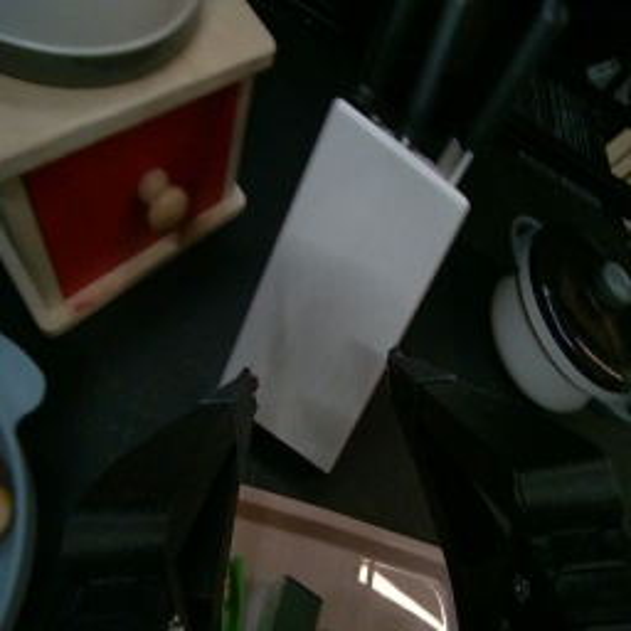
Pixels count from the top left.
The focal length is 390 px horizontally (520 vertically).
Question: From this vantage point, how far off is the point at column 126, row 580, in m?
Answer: The camera is 0.068 m from the point at column 126, row 580.

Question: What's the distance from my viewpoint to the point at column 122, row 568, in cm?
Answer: Its depth is about 6.8 cm.

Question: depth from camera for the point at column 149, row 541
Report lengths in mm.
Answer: Maybe 69 mm.

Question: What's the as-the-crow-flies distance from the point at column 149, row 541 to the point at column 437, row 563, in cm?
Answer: My estimate is 22.3 cm.

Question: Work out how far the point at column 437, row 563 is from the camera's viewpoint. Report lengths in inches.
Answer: It's about 9.6 in away.

